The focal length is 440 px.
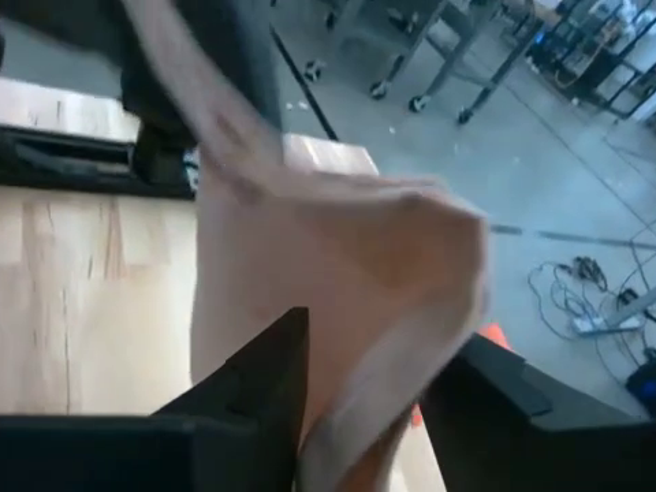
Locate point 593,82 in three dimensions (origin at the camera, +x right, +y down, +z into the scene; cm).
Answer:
(311.1, -191.4, 521.6)

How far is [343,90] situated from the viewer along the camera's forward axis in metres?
3.038

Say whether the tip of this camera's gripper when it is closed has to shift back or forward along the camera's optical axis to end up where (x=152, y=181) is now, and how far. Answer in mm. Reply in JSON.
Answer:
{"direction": "forward", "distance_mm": 375}

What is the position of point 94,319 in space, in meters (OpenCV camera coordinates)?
(-0.205, 0.064, 0.379)

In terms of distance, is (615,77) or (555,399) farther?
(615,77)

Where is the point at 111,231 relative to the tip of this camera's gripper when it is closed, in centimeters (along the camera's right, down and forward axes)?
(-23.1, -3.4, 33.8)

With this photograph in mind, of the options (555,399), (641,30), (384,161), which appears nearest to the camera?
(555,399)

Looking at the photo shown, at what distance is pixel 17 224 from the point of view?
402 mm

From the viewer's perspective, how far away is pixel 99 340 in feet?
1.209

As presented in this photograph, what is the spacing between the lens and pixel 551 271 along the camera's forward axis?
268.3 cm

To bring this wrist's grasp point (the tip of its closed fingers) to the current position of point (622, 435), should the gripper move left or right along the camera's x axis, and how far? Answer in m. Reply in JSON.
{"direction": "right", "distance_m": 0.021}

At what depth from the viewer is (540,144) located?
431.2cm

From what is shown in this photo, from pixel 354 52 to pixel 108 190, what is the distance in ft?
11.693

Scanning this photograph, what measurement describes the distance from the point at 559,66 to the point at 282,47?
4006mm

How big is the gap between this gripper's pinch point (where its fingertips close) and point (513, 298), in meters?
2.405

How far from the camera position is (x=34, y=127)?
18.41 inches

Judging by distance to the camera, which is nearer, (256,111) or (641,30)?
(256,111)

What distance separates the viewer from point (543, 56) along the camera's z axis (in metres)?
5.607

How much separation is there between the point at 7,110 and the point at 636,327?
3.207 meters

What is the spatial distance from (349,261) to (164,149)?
42.6cm

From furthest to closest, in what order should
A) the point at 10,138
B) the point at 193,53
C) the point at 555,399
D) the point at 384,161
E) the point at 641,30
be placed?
1. the point at 641,30
2. the point at 384,161
3. the point at 10,138
4. the point at 193,53
5. the point at 555,399

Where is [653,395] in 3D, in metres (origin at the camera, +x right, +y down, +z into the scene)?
(1.563, 0.718, 2.133)

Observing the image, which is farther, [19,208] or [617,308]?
[617,308]

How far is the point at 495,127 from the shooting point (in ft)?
13.214

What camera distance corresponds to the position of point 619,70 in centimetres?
505.7

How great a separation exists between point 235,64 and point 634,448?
0.092m

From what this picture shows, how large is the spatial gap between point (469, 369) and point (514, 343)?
219.7 cm
